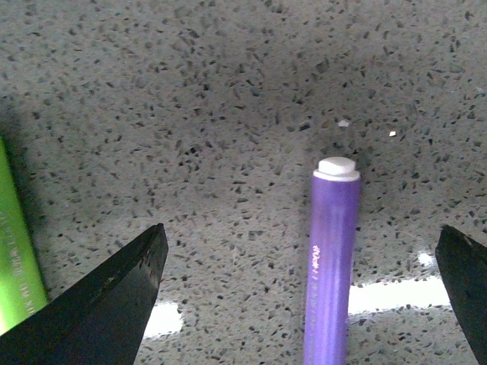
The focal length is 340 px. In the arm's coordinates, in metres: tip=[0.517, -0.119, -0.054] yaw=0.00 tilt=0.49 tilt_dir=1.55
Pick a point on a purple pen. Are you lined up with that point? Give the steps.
Purple pen: at (336, 178)
Where the gripper would land: (290, 223)
Gap right in the image ≈ 0.014 m
Gap up in the image ≈ 0.018 m
Image right, in the arm's axes = (cos(yaw), sin(yaw)) = (cos(0.00), sin(0.00)) = (1.000, 0.000)
Image up, in the arm's axes = (-sin(yaw), cos(yaw)) = (0.000, 1.000)
Move = gap right * image right + gap up * image up = 0.014 * (1.000, 0.000) + 0.018 * (0.000, 1.000) = (0.014, 0.018) m
New position = tip + move = (0.517, -0.119) + (0.014, 0.018) = (0.531, -0.101) m
Distance to move = sqrt(0.014^2 + 0.018^2) = 0.023 m
Lined up (within 0.02 m)? 0.023 >= 0.02, so no
